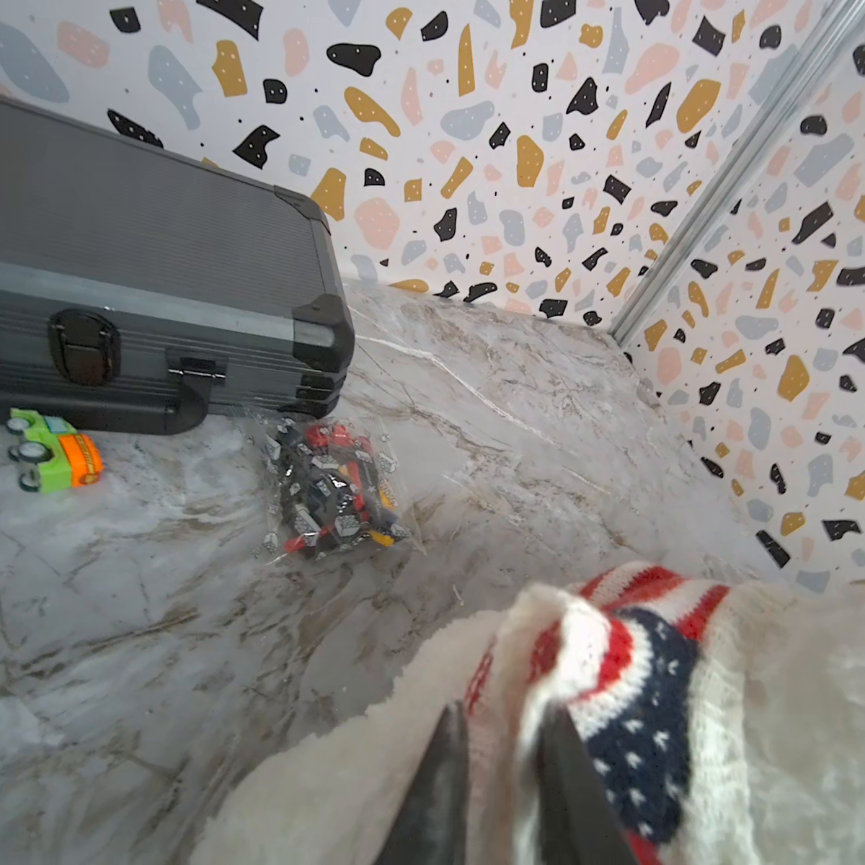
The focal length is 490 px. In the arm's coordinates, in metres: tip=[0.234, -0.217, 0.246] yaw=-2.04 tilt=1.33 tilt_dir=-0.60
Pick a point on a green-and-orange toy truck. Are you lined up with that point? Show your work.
Green-and-orange toy truck: at (58, 455)
Where the gripper would land if lowered vertically: (498, 736)
Error right in the picture ≈ -0.192 m
Error up in the picture ≈ 0.185 m
Picture right, in the arm's axes = (cos(yaw), sin(yaw)) = (cos(-2.04), sin(-2.04)) = (-0.452, -0.892)
Picture up, in the arm's axes = (-sin(yaw), cos(yaw)) = (0.892, -0.452)
Move = error right × picture right + error up × picture up = -0.192 × (-0.452, -0.892) + 0.185 × (0.892, -0.452) = (0.252, 0.088) m
Target = tip + move = (0.234, -0.217) + (0.252, 0.088) = (0.486, -0.129) m
Distance to move = √(0.252² + 0.088²) = 0.267 m
Lined up (within 0.02 m)? 0.267 ≥ 0.02, so no
